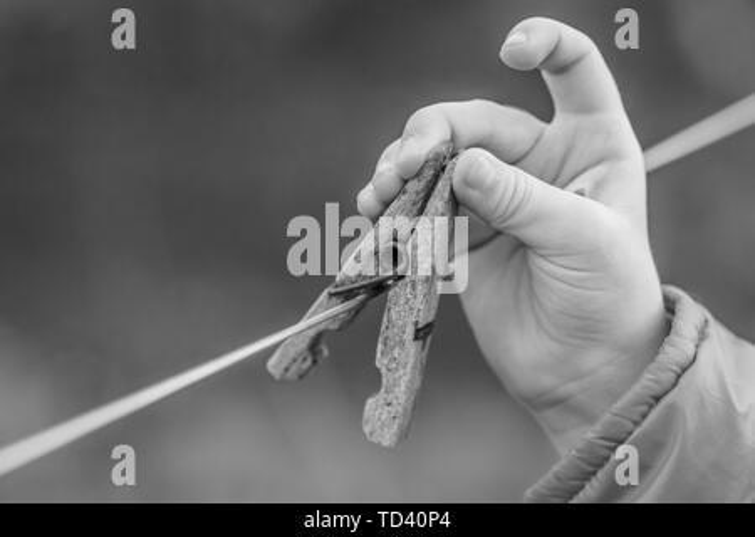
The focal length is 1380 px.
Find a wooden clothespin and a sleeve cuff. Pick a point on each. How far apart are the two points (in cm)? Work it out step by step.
Wooden clothespin: at (398, 309), depth ≈ 32.9 cm
Sleeve cuff: at (628, 406), depth ≈ 33.0 cm
Offset in the image plane ≈ 6.0 cm
Depth offset = 33.0 - 32.9 = 0.1 cm
Distance = √(offset in the image plane² + depth offset²) = √(6.0² + 0.1²) = 6.0 cm
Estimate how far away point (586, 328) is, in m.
0.356
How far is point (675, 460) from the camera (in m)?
0.333
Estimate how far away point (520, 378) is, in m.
0.378
